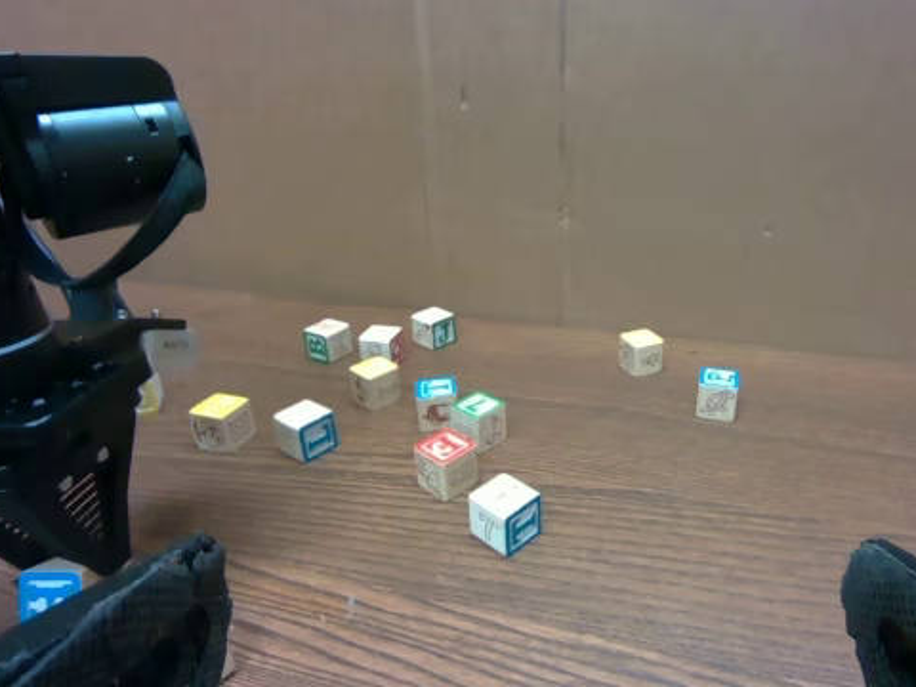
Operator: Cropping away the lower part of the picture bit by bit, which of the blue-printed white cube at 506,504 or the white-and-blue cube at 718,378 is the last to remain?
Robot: The white-and-blue cube
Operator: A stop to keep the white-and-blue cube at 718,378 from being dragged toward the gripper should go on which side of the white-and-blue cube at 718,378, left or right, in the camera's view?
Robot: Left
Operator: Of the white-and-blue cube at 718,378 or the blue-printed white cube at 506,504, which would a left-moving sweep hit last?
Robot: The blue-printed white cube
